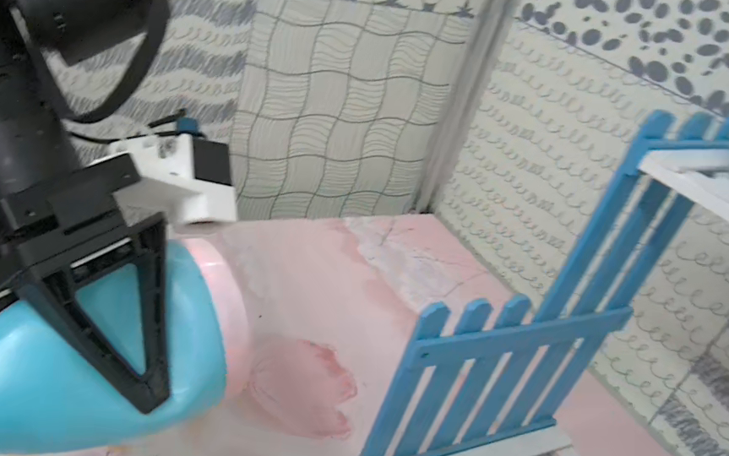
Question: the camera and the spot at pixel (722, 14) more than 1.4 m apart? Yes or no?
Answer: no

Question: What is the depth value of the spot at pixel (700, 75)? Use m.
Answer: Roughly 0.612 m from the viewpoint.

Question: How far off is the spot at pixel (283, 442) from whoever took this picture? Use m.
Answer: I'd say 0.455 m.

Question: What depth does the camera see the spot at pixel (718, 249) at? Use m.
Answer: That's 0.603 m.

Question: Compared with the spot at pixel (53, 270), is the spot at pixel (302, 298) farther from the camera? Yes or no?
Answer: yes

